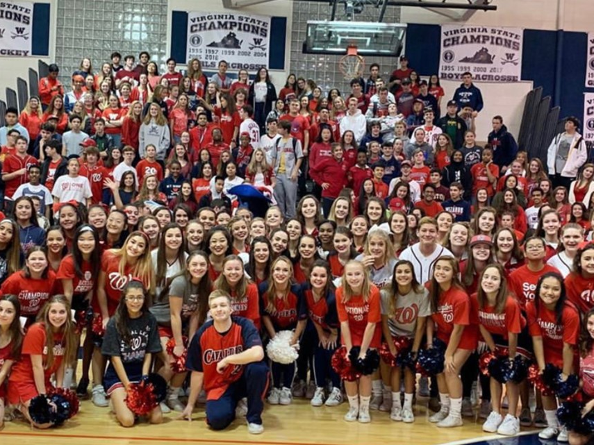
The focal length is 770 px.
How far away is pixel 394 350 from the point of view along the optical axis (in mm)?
5744

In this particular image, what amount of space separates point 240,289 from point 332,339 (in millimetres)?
902

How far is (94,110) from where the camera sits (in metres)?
12.0

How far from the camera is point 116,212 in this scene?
6.08 meters

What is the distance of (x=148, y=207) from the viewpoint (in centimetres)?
787

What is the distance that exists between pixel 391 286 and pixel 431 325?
1.35 feet

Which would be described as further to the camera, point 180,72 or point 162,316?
point 180,72

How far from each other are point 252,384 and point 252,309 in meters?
0.68

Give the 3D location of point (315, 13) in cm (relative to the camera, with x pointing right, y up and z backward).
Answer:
(37, 415, -1529)

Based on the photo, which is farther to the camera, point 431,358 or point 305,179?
point 305,179

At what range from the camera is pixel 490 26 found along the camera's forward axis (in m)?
15.4

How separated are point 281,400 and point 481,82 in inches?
432

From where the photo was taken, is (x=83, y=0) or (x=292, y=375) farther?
(x=83, y=0)

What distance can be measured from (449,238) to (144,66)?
844 cm

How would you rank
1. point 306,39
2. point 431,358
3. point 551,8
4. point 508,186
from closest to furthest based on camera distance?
point 431,358, point 508,186, point 306,39, point 551,8

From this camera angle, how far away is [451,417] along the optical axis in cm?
558

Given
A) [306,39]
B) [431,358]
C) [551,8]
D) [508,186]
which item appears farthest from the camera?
[551,8]

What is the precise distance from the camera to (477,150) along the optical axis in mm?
12012

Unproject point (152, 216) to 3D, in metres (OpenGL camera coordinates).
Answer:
(-1.24, 0.05, -6.60)

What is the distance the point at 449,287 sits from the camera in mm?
5653

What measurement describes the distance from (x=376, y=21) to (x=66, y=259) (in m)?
10.5

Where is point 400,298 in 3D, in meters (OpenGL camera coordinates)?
(0.78, -0.57, -5.79)

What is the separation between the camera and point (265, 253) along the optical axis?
600cm
